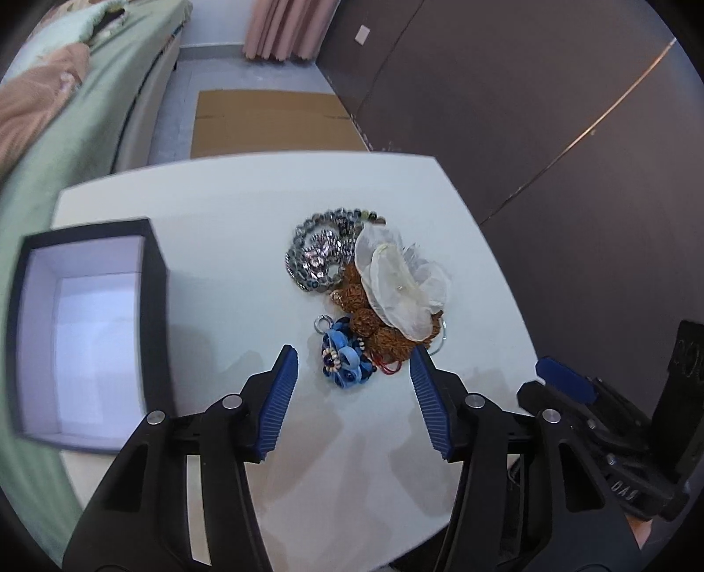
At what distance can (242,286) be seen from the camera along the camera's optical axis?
0.577ft

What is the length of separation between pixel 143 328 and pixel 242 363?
0.073 m

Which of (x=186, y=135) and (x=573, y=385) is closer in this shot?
(x=573, y=385)

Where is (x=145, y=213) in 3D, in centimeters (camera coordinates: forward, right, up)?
(16.3, -16.3, 5.4)

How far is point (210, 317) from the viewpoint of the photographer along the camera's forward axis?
0.158 m

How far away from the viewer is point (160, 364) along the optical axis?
0.366 ft

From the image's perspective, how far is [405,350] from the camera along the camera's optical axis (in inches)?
7.01

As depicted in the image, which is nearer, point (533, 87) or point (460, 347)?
point (460, 347)

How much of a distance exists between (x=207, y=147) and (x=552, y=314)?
1.137 m

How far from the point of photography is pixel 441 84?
641 mm

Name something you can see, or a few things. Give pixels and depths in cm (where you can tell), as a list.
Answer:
- brown bead bracelet [374, 328]
- dark panelled wall [550, 132]: 42.2 cm
- white fabric flower [403, 282]: 18.5 cm
- grey bead strand [319, 260]
- white table [247, 211]: 19.9 cm
- open black box [88, 326]

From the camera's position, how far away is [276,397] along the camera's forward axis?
0.263 feet

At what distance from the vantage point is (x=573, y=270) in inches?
17.99

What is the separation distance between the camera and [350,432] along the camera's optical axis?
162 mm

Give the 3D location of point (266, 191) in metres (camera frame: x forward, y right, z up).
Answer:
(0.215, -0.073, 0.078)

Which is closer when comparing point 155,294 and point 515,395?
point 155,294

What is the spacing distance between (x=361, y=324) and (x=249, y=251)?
96 millimetres

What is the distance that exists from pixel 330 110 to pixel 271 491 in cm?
131.9
